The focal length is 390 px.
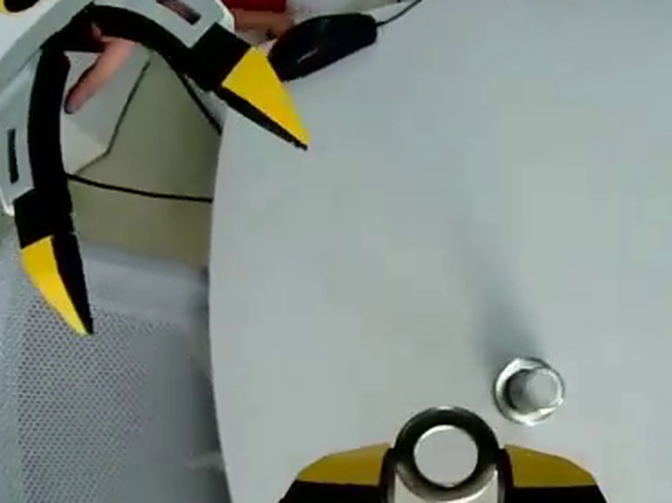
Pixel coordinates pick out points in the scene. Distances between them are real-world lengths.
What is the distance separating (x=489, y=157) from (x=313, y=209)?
0.129m

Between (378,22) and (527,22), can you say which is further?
(378,22)

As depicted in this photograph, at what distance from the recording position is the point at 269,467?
220mm

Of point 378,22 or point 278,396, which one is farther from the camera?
point 378,22

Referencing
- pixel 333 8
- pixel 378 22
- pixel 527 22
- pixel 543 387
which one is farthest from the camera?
pixel 333 8

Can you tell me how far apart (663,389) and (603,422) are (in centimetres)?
4.4

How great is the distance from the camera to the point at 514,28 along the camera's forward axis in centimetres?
28.8

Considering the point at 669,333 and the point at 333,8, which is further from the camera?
the point at 333,8

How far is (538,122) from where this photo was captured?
0.798 feet

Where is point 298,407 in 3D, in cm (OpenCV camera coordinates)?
(-2.7, 9.6, 22.8)

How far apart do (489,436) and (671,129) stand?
10.87 inches

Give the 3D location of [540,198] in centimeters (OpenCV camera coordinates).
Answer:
(12.9, -3.6, 22.2)

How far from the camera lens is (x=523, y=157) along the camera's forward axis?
237 millimetres

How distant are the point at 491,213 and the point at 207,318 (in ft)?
0.736

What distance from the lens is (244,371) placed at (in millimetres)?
251

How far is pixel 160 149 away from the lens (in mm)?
1638

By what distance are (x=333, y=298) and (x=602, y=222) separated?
181mm

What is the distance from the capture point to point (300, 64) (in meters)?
0.326

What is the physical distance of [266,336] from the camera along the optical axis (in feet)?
0.833

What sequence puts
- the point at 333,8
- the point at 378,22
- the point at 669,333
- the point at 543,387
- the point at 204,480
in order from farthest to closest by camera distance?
the point at 333,8 → the point at 378,22 → the point at 204,480 → the point at 669,333 → the point at 543,387

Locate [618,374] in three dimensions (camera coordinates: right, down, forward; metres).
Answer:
(0.156, 0.069, 0.166)

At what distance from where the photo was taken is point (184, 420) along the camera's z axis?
25.5cm

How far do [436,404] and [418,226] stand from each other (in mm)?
112
